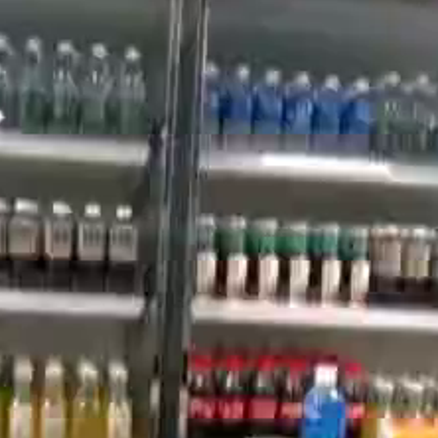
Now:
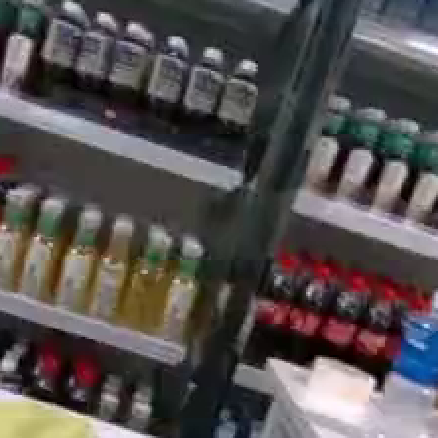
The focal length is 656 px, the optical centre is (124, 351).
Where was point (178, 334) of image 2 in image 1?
out of view
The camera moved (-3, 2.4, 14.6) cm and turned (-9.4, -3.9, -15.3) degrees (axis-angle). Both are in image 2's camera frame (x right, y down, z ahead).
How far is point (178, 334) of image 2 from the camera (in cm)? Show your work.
Match in image 1: out of view, so can't triangulate
Depth ≈ 130.3 cm
